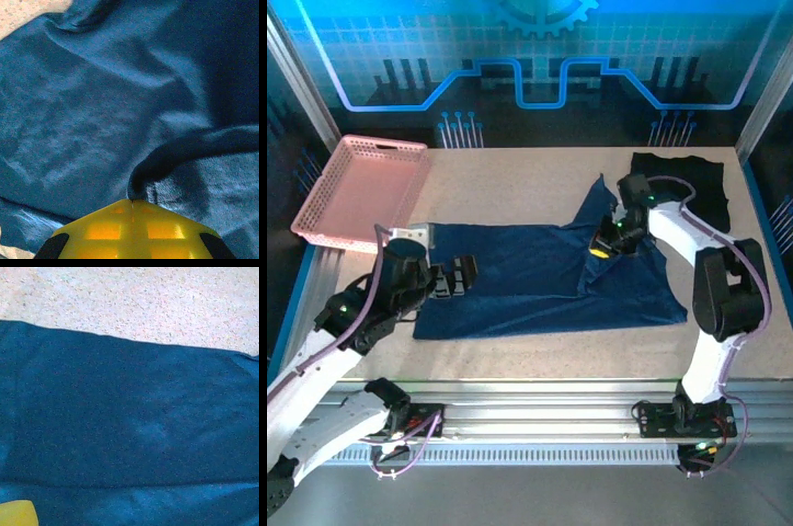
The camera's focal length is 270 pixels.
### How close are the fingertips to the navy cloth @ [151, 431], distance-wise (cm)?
about 25.6 cm

